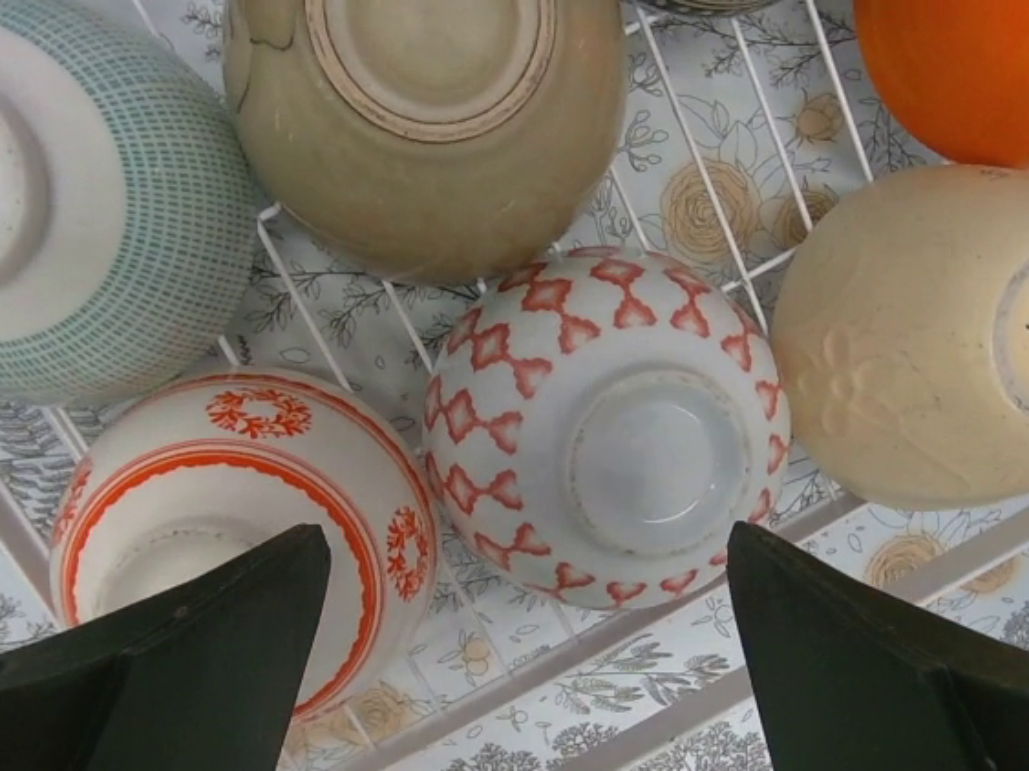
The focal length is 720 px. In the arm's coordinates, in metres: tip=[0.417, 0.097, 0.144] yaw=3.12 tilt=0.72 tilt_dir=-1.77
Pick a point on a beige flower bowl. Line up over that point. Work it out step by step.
Beige flower bowl: pixel (435, 136)
Spot straight below the gripper: (505, 494)
Offset right in the picture: about -0.016 m
Offset up in the picture: about 0.086 m
Picture right, in the arm's axes = (cos(yaw), sin(yaw)) = (cos(3.12), sin(3.12)) = (-1.000, 0.022)
Picture up, in the arm's axes = (-sin(yaw), cos(yaw)) = (-0.022, -1.000)
Move = offset right * picture right + offset up * picture up = -0.016 * (-1.000, 0.022) + 0.086 * (-0.022, -1.000) = (0.014, -0.086) m
Target = tip + move = (0.417, 0.097) + (0.014, -0.086) = (0.431, 0.011) m
Distance to move = sqrt(0.014^2 + (-0.086)^2) = 0.087 m
Lined up before moving (within 0.02 m)? 0.087 >= 0.02, so no
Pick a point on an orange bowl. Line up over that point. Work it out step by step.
Orange bowl: pixel (1000, 83)
Spot straight below the gripper: (505, 494)
Offset right in the picture: about 0.141 m
Offset up in the picture: about 0.110 m
Picture right, in the arm's axes = (cos(yaw), sin(yaw)) = (cos(3.12), sin(3.12)) = (-1.000, 0.022)
Picture up, in the arm's axes = (-sin(yaw), cos(yaw)) = (-0.022, -1.000)
Move = offset right * picture right + offset up * picture up = 0.141 * (-1.000, 0.022) + 0.110 * (-0.022, -1.000) = (-0.143, -0.107) m
Target = tip + move = (0.417, 0.097) + (-0.143, -0.107) = (0.274, -0.010) m
Distance to move = sqrt((-0.143)^2 + (-0.107)^2) = 0.179 m
Lined up before moving (within 0.02 m)? 0.179 >= 0.02, so no
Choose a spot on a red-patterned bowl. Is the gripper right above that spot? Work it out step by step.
Red-patterned bowl: pixel (607, 424)
Spot straight below the gripper: (505, 494)
Offset right in the picture: about 0.024 m
Offset up in the picture: about 0.020 m
Picture right, in the arm's axes = (cos(yaw), sin(yaw)) = (cos(3.12), sin(3.12)) = (-1.000, 0.022)
Picture up, in the arm's axes = (-sin(yaw), cos(yaw)) = (-0.022, -1.000)
Move = offset right * picture right + offset up * picture up = 0.024 * (-1.000, 0.022) + 0.020 * (-0.022, -1.000) = (-0.024, -0.019) m
Target = tip + move = (0.417, 0.097) + (-0.024, -0.019) = (0.393, 0.078) m
Distance to move = sqrt((-0.024)^2 + (-0.019)^2) = 0.031 m
Lined up (within 0.02 m)? 0.031 >= 0.02, so no
